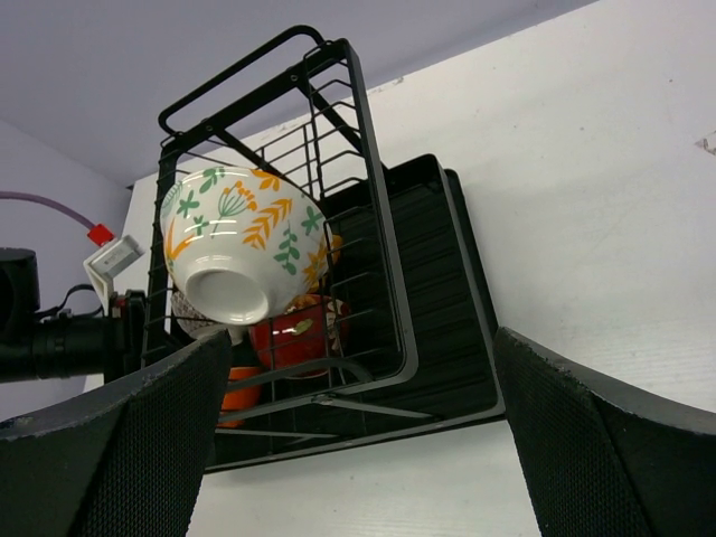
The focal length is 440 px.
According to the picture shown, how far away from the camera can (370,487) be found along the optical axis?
1.629ft

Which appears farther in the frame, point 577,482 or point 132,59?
point 132,59

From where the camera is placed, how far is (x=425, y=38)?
25.64 inches

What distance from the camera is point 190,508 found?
113 millimetres

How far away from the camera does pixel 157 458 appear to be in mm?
94

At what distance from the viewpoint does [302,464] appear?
1.795ft

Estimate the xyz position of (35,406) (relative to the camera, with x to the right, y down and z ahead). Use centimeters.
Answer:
(-59.3, 23.5, 77.7)

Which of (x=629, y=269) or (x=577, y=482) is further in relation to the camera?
(x=629, y=269)

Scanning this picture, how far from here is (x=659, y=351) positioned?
1.335ft

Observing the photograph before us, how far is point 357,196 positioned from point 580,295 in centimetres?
28.3

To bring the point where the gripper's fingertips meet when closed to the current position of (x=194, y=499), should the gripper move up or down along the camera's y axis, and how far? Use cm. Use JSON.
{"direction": "down", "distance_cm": 4.1}

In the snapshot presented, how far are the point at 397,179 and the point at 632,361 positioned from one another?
0.318 meters

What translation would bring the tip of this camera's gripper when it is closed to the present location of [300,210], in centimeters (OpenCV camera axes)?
(-3.9, -5.7, 12.1)

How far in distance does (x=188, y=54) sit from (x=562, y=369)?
0.754 meters

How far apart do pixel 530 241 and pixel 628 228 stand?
0.322 ft

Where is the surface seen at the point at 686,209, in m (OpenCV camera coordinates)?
(0.322, -0.066, 0.438)

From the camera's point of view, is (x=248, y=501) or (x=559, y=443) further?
(x=248, y=501)

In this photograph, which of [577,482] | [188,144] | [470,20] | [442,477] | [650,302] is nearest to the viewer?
[577,482]

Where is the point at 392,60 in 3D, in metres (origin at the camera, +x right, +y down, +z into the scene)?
(0.040, -0.337, 0.688)

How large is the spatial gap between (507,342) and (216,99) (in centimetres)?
77.2

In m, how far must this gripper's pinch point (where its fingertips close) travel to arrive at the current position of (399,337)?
0.089

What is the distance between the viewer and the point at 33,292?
15.62 inches

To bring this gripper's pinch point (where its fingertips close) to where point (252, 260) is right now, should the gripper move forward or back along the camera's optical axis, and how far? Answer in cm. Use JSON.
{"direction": "forward", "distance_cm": 10.4}

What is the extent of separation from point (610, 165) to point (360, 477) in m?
0.454

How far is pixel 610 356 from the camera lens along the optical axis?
1.395 feet

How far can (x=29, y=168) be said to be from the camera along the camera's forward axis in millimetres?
847

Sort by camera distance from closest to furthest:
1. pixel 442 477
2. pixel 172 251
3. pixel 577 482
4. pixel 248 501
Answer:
pixel 577 482, pixel 172 251, pixel 442 477, pixel 248 501
